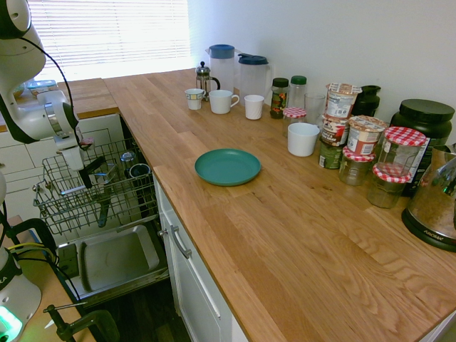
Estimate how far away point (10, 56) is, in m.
0.61
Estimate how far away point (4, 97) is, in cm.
69.5
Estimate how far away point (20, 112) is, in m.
0.77
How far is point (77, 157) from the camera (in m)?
0.90
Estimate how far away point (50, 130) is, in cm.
81.9
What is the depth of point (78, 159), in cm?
90.3
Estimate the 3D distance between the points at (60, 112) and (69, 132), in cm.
11.9
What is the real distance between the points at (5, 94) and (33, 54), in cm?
14.5
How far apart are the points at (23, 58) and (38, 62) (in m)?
0.03
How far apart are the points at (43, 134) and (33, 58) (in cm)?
25.5
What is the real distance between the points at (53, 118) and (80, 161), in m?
0.16
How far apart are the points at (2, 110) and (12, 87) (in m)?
0.09
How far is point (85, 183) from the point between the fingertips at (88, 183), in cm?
1.4
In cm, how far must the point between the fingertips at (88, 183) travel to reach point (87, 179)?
2.5
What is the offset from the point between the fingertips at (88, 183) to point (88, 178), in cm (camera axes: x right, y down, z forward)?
0.9, -1.9, -1.8
